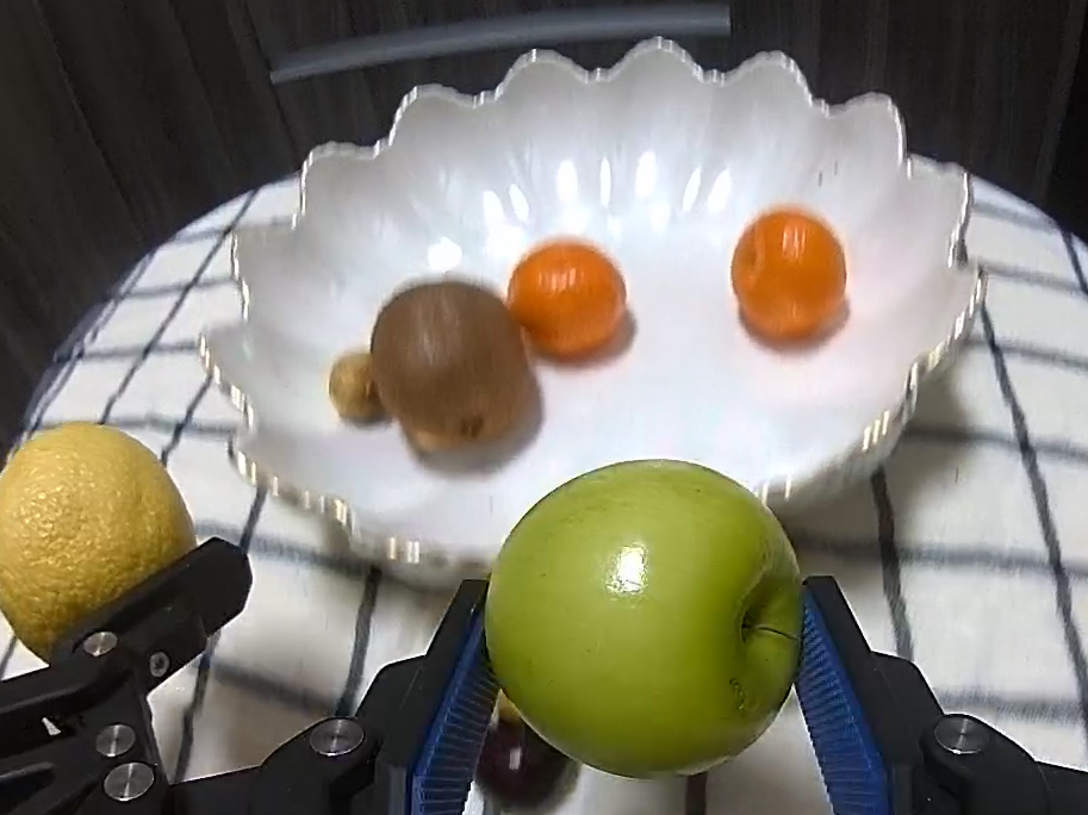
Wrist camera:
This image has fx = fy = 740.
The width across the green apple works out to 1.8 inches.
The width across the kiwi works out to 2.1 inches.
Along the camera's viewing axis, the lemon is 4.5 inches out.
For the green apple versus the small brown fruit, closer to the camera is the green apple.
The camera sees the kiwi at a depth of 9.3 inches.
